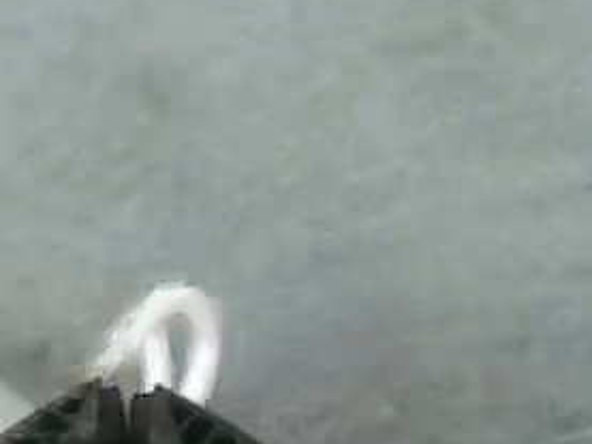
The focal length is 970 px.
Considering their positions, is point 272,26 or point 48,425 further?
point 272,26

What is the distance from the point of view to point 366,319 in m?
0.31

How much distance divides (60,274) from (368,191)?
102 mm

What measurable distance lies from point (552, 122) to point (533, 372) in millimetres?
82

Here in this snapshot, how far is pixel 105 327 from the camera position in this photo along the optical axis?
11.76 inches

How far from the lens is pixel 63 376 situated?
295mm

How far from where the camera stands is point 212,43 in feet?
1.04

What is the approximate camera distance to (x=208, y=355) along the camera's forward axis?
298 mm

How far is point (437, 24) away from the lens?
330mm

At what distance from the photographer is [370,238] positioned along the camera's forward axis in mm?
316

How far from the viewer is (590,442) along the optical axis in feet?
1.04

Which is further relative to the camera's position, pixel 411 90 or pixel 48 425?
pixel 411 90

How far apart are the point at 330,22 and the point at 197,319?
106 millimetres

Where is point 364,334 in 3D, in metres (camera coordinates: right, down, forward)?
(0.022, 0.036, 0.311)

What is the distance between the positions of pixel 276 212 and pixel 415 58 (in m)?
0.07

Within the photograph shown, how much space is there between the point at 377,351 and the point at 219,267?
2.24 inches

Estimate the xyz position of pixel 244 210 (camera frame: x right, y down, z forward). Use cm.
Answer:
(-1.6, -0.4, 31.1)

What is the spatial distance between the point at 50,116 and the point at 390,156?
11.0 cm

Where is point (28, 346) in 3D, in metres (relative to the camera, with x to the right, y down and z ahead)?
(-0.083, 0.039, 0.294)

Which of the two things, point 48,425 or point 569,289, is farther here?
point 569,289

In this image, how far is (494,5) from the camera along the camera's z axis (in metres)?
0.33
